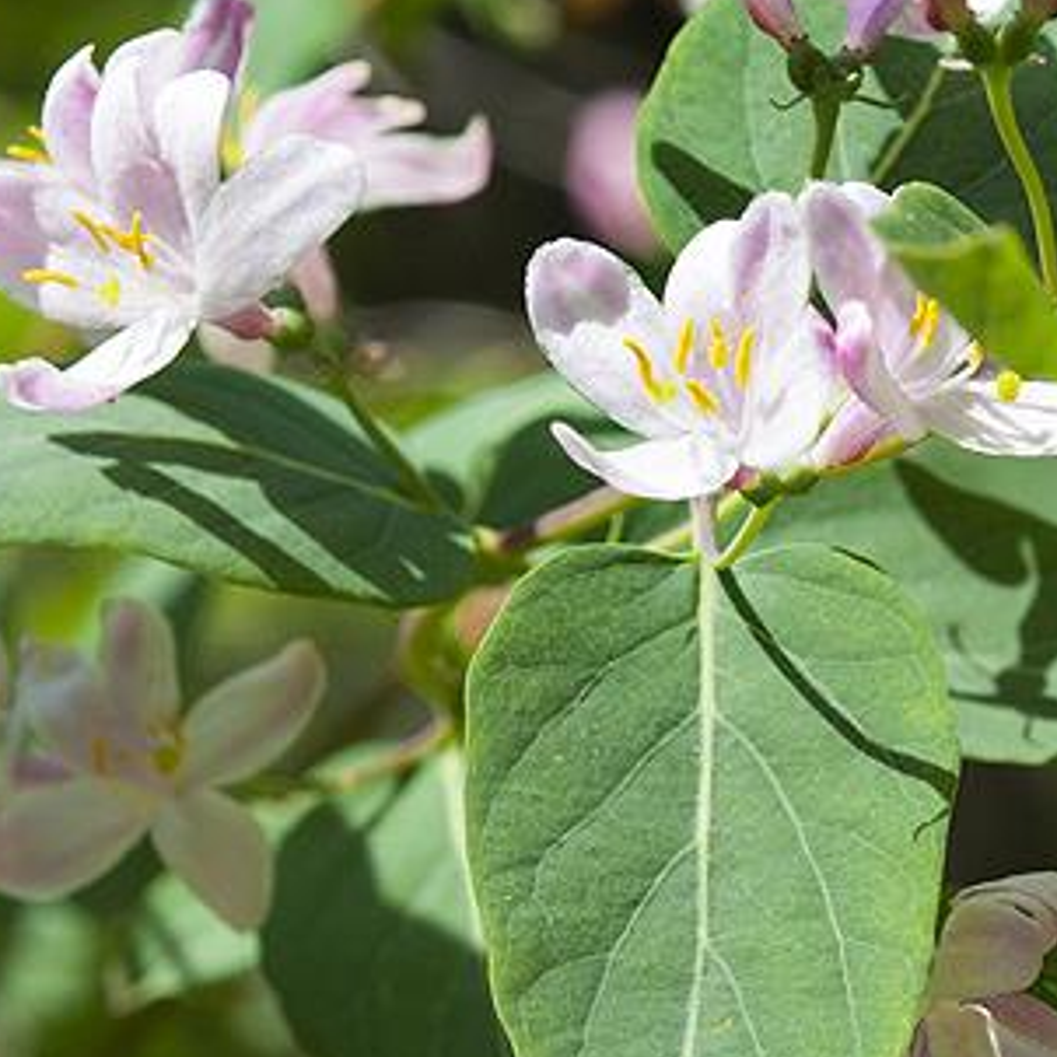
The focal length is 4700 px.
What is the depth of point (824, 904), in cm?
24.1
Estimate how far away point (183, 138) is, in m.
0.264
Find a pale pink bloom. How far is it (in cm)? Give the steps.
Location: (141, 208)
Edges: (5, 292), (334, 96)
Size in the image = √((334 - 5)² + (292 - 96)²) = 383 px
Real size ≈ 2.2 cm
Depth = focal length · real size / size in the image = 4700 · 2.2 / 383 = 27.0 cm
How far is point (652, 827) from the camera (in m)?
0.245
